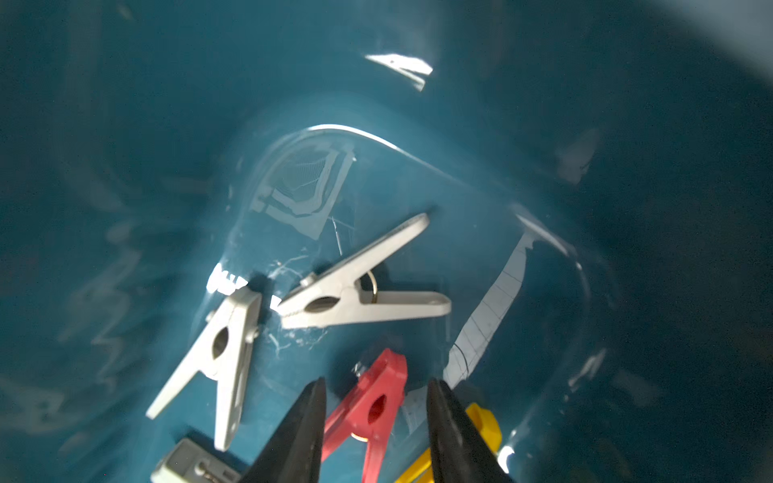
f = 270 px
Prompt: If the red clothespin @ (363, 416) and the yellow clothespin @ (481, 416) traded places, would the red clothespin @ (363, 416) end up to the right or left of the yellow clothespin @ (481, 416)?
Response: Right.

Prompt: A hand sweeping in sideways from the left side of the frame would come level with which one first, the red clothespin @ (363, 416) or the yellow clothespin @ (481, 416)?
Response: The red clothespin.

